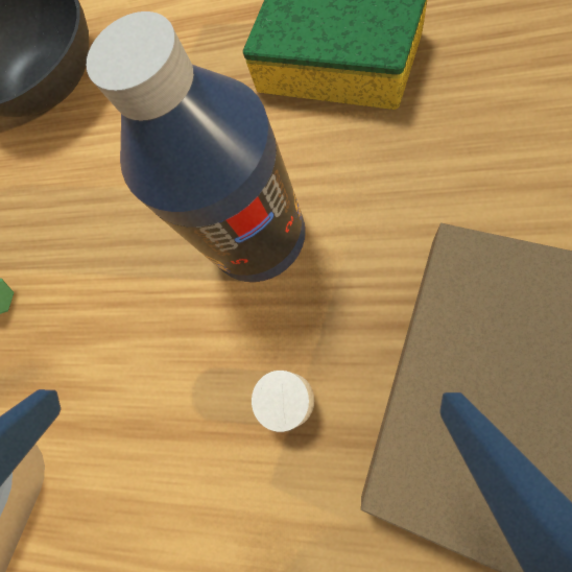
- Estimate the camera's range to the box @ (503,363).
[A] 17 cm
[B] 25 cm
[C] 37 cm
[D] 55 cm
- [A] 17 cm
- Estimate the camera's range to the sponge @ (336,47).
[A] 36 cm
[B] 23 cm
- [B] 23 cm
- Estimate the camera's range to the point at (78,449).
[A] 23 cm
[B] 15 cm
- [A] 23 cm
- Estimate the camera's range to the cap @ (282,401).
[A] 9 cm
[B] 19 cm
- [B] 19 cm
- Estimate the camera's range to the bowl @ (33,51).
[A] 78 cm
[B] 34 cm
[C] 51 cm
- [B] 34 cm
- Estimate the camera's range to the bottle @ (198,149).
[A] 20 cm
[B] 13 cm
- [B] 13 cm
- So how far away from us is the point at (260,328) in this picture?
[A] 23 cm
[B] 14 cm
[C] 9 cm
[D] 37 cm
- [A] 23 cm
